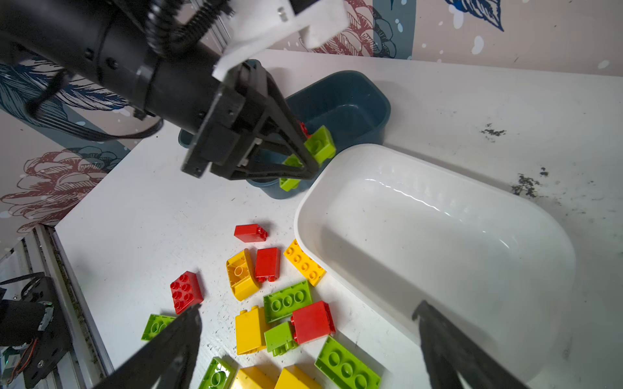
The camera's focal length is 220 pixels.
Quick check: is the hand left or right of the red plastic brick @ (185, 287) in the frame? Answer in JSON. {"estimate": "right"}
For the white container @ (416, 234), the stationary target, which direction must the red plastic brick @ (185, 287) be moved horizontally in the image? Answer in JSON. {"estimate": "right"}
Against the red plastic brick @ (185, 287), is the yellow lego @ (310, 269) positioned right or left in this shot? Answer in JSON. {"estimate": "right"}
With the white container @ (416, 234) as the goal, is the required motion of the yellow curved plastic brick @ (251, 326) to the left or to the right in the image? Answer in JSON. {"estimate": "right"}
